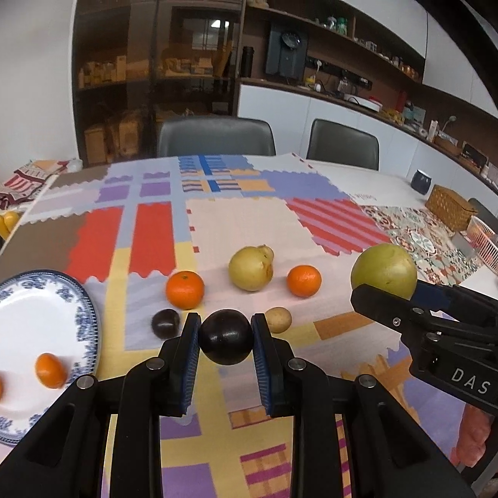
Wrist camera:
[request] Please tell me the depth of the plate near x=40, y=312 as seen from the camera. Answer in millimetres. A rough figure will do. Say it as you would aloud.
[reply] two hundred eight millimetres
[request] Camera distance of the small orange near x=184, y=289? Answer in millimetres. A rough figure will do. Say it as you would aloud.
[reply] two hundred twenty-eight millimetres
[request] Any idea how far the small orange near x=184, y=289 is from the plate near x=40, y=312? Answer in millimetres. A rough figure will do. Say it as you would aloud.
[reply] one hundred eighty-one millimetres
[request] Could you tell me the width of the small orange near x=184, y=289? Answer in millimetres. A rough figure will do. Say it as you would aloud.
[reply] thirty-nine millimetres
